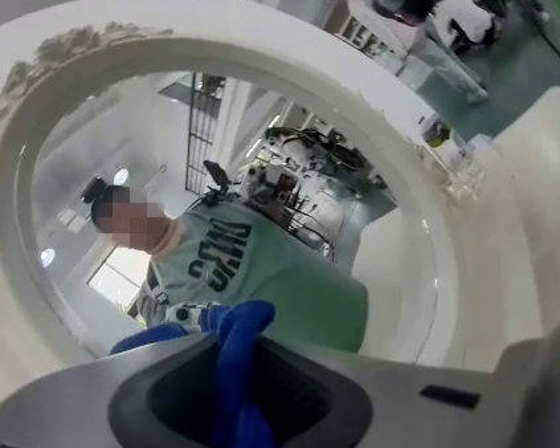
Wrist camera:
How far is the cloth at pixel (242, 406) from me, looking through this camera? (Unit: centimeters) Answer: Close to 6.9 cm.
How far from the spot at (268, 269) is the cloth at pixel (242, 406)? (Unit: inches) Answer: Roughly 18.4 in in a straight line.
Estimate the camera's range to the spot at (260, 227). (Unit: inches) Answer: It's 23.8 in away.
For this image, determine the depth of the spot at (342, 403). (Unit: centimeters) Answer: 4.6 cm from the camera.
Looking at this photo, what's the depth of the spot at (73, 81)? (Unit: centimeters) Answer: 14.2 cm or so.
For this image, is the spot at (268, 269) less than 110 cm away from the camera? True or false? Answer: True
